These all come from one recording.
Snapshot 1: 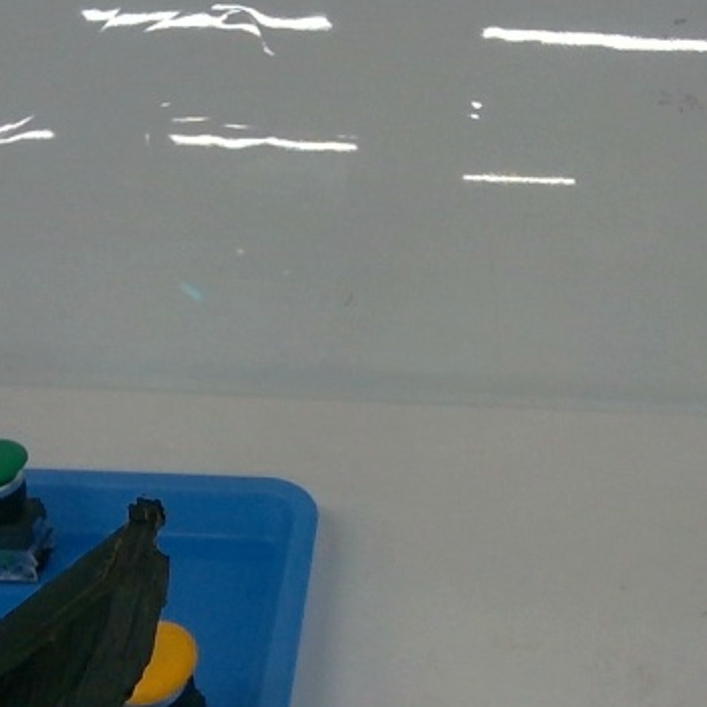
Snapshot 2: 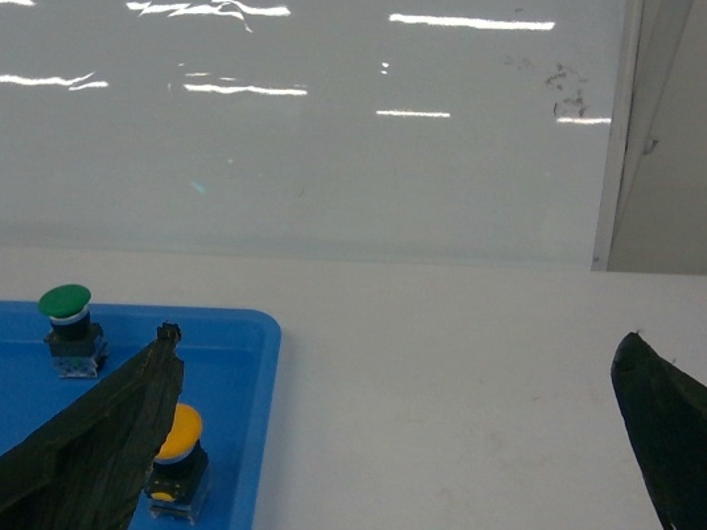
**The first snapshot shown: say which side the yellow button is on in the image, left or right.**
left

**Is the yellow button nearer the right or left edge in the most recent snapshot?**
left

